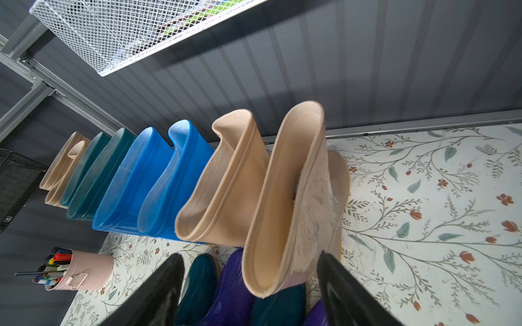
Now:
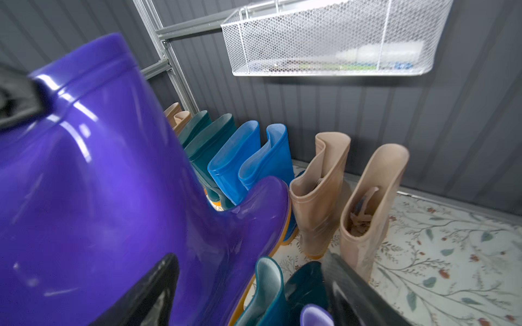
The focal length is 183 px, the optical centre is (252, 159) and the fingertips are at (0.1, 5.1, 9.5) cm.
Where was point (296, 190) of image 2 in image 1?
[186, 225]
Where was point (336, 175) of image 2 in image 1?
[247, 165]
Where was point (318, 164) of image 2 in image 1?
[220, 165]
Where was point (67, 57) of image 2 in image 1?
out of view
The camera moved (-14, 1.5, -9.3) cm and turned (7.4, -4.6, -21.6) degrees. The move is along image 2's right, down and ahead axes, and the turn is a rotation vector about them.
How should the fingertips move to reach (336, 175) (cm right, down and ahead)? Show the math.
Same point in image 1: (247, 165)
Lens distortion: small
With the camera's turn undone = (247, 165) rotated by (-7.4, 4.6, 21.6) degrees = (255, 189)
Disparity in x = 255 − 336 = -81 px
Pixels from centre = 255 − 252 = 3 px
Depth = (focal length × move right − pixels from centre × move ahead) / disparity = (183 × (-14) − 3 × (-9.3)) / (-81) = (-2562 − (-27.9)) / (-81) = -2534.1 / (-81) = 31.3 cm
Right of the camera ≈ 14.3 cm
Down from the camera ≈ 2.4 cm
Offset = (right, down, depth) − fingertips = (14.3, 2.4, 31.3) − (0.1, 5.1, 9.5) = (14.2, -2.7, 21.8) cm
Is that point where the fingertips would close? no
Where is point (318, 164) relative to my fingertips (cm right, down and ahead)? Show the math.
Same point in image 1: (220, 165)
Lens distortion: small
With the camera's turn undone = (220, 165) rotated by (-7.4, 4.6, 21.6) degrees = (230, 179)
Disparity in x = 230 − 318 = -88 px
Pixels from centre = 230 − 252 = -22 px
Depth = (focal length × move right − pixels from centre × move ahead) / disparity = (183 × (-14) − (-22) × (-9.3)) / (-88) = (-2562 − 204.6) / (-88) = -2766.6 / (-88) = 31.4 cm
Right of the camera = (x − centre x) × depth / focal length = (318 − 252) × 31.4 / 183 = 11.3 cm
Down from the camera = (y − centre y) × depth / focal length = (164 − 159) × 31.4 / 183 = 0.9 cm
Offset = (right, down, depth) − fingertips = (11.3, 0.9, 31.4) − (0.1, 5.1, 9.5) = (11.2, -4.2, 21.9) cm
Is that point where the fingertips would close? no
